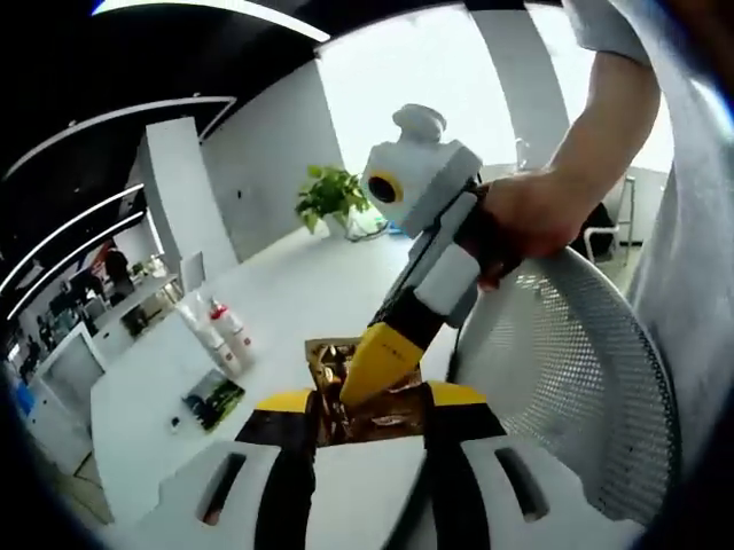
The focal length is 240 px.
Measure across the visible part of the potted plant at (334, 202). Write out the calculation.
True span ≈ 33.3 cm
Edges: (298, 193), (364, 210)
Span in pixels = √((364 − 298)² + (210 − 193)²) = 68 px
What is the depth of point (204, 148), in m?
2.880
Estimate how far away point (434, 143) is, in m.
0.136
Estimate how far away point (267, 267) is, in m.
1.048
